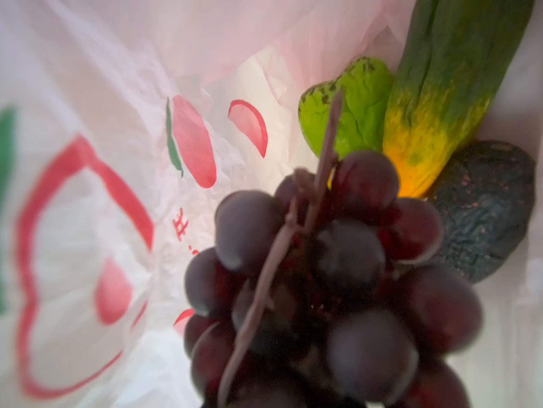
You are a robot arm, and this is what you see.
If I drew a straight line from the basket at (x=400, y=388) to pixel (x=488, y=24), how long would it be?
I can't spot any basket.
How far off is pixel (x=408, y=122) from whoever took this picture?
120 millimeters.
Find the distance between the avocado and the camera.
116 millimeters.
